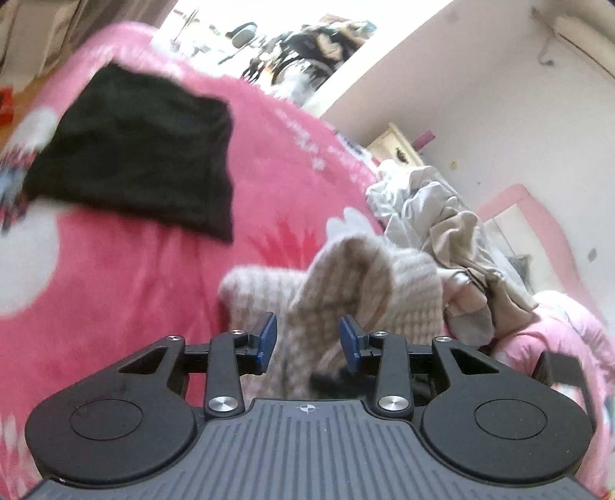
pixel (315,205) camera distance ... 49.1 centimetres
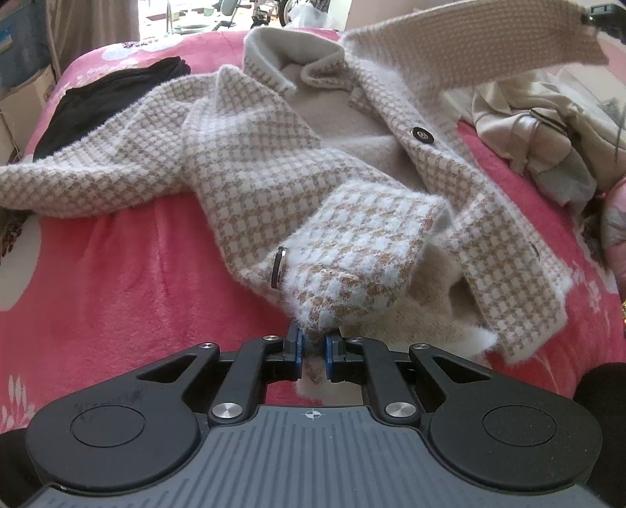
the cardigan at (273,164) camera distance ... 23.7 centimetres
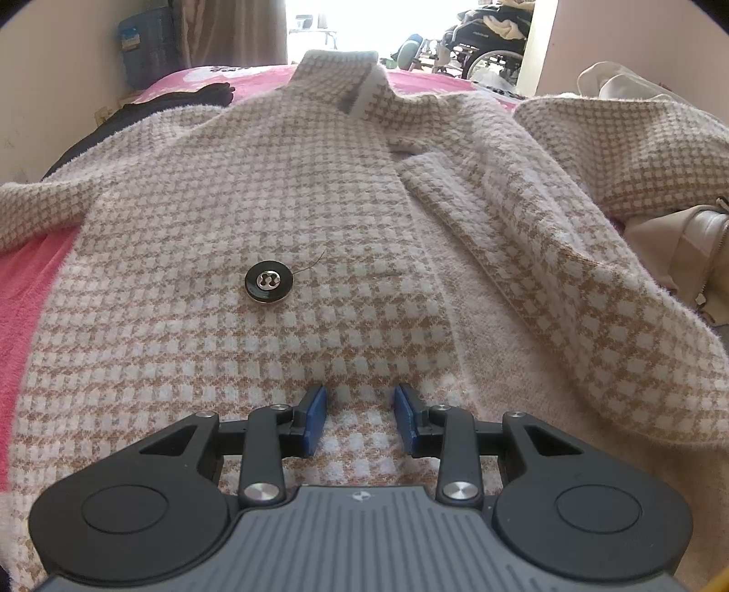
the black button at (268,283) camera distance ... 15.8 centimetres
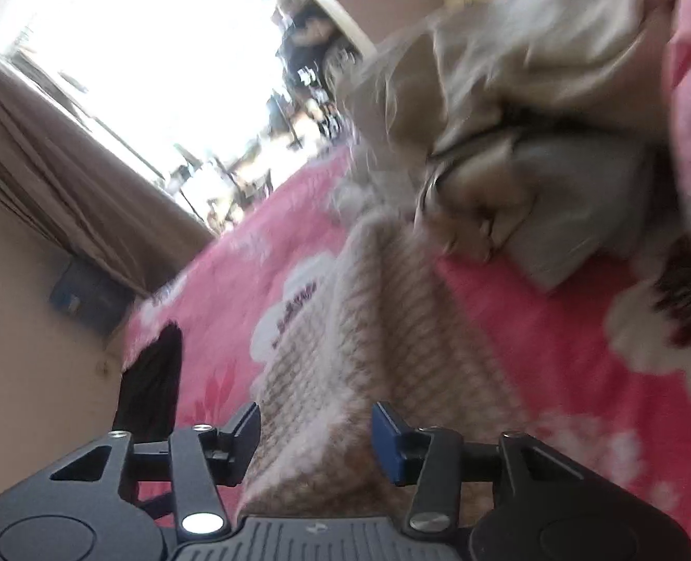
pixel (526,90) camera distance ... 30.1 centimetres
